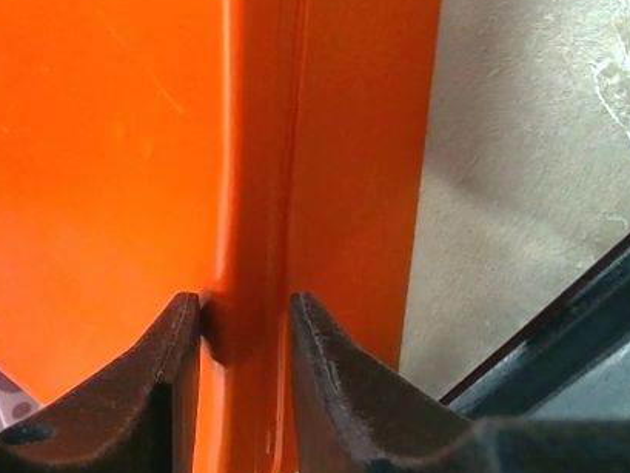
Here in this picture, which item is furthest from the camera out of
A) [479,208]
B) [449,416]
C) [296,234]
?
[479,208]

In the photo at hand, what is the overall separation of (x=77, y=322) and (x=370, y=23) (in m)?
0.12

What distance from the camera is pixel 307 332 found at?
115 mm

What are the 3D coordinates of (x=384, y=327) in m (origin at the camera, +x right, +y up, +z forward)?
(0.019, -0.026, 0.191)

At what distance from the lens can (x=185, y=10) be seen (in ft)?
0.44

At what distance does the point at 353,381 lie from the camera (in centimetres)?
9.3

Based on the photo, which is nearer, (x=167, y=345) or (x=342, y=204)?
(x=167, y=345)

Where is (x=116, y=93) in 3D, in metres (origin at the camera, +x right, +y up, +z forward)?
(-0.048, 0.034, 0.157)

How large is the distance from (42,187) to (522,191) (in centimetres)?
13.3

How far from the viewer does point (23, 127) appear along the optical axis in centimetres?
19.3

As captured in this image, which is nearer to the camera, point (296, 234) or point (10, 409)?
point (296, 234)

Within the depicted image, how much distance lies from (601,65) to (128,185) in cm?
11.2

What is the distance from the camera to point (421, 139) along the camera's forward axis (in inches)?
7.13

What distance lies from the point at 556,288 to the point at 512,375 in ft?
0.09

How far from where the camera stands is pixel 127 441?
66 millimetres

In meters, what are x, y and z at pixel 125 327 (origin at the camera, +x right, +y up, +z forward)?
(-0.050, -0.024, 0.173)

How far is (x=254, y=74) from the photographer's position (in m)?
0.13

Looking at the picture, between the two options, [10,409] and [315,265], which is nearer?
[315,265]

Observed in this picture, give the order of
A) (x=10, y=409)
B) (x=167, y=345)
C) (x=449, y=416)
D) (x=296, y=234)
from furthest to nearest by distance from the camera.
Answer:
(x=10, y=409)
(x=296, y=234)
(x=167, y=345)
(x=449, y=416)

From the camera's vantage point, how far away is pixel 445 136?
181mm

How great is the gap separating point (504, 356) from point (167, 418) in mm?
95

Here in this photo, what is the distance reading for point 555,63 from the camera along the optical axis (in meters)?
0.16
